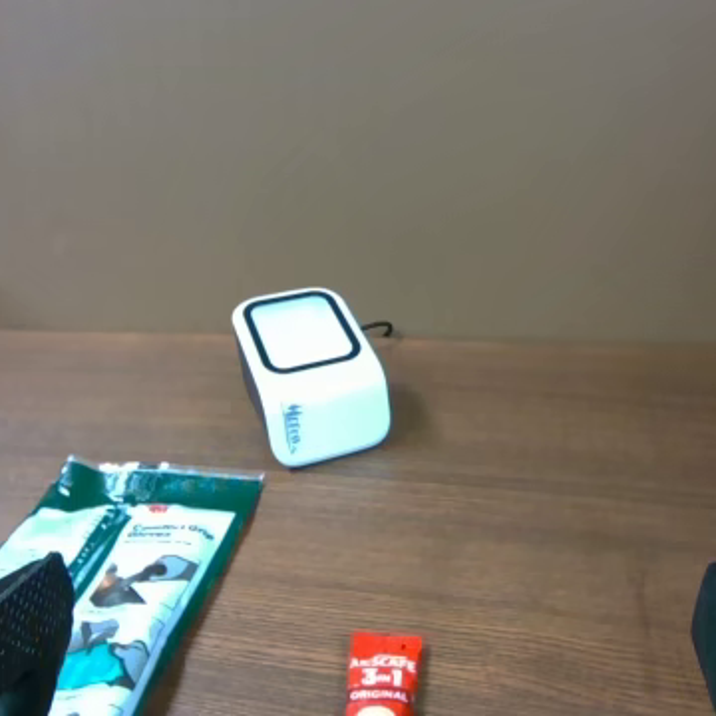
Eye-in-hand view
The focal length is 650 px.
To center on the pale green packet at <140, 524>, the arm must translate left.
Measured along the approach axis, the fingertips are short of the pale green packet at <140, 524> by 0.234 m.
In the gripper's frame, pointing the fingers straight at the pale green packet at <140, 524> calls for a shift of 0.146 m to the left and 0.179 m down.
